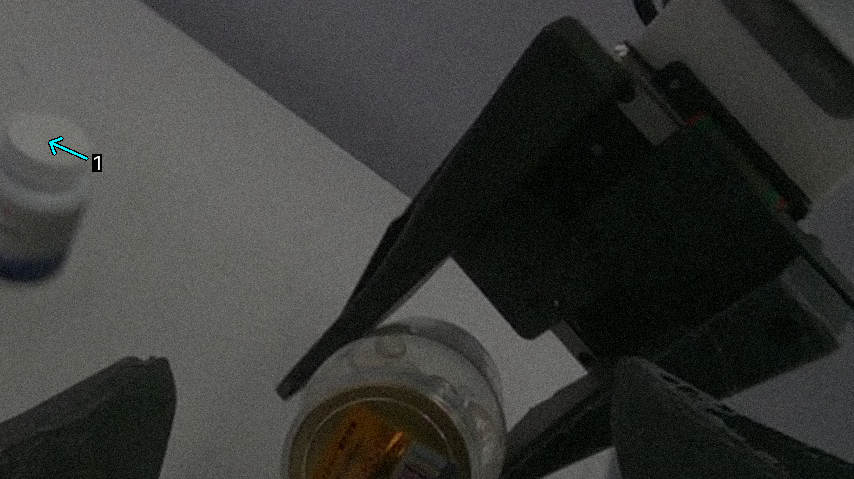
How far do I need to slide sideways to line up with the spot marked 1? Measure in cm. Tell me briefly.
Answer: Estimate: 16.3 centimetres to the left.
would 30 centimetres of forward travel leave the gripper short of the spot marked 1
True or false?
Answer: False
